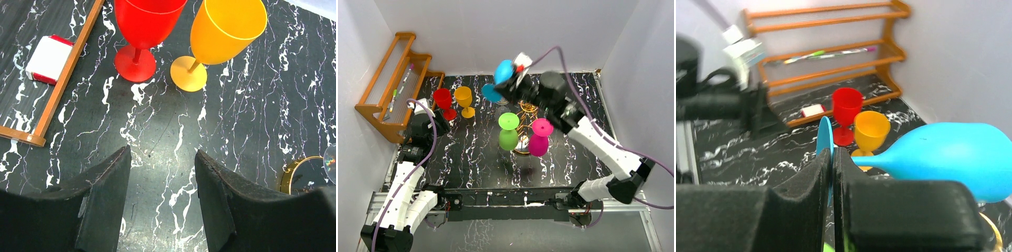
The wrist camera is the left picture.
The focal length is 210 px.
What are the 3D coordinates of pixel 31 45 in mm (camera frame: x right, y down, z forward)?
(-219, -134, 335)

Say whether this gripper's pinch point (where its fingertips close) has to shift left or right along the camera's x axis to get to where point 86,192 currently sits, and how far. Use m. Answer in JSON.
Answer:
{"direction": "left", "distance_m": 0.025}

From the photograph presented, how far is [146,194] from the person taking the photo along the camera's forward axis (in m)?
0.330

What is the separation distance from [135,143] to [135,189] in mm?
73

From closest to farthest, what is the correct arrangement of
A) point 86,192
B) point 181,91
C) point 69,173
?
point 86,192, point 69,173, point 181,91

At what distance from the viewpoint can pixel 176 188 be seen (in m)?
0.344

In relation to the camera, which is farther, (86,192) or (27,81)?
(27,81)

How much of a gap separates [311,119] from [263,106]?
12.3 centimetres

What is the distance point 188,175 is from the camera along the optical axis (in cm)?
35.4

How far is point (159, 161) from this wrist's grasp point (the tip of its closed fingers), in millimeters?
201

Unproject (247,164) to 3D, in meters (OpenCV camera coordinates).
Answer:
(0.158, 0.070, 0.386)

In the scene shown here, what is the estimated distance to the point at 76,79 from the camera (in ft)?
1.124

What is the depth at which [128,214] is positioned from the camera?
1.040 ft

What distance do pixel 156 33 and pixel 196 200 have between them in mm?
265

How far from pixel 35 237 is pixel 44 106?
32.0 cm

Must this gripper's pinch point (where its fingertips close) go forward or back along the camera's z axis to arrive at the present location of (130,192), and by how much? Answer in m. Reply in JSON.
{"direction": "forward", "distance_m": 0.176}

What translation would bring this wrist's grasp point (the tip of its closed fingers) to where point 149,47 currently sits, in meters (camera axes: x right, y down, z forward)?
(-0.019, -0.130, 0.135)

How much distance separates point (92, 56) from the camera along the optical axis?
35.8cm

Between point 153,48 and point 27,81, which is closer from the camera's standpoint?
point 27,81

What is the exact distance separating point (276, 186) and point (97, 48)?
16.57 inches

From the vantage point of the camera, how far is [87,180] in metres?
0.087

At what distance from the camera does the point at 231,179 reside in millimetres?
89

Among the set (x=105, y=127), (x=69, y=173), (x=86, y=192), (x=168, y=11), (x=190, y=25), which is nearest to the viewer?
(x=86, y=192)

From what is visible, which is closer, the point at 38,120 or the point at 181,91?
the point at 38,120

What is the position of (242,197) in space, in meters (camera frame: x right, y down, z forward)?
(0.023, 0.021, 0.061)

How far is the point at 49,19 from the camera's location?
1.156 ft

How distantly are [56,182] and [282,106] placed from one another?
453 mm
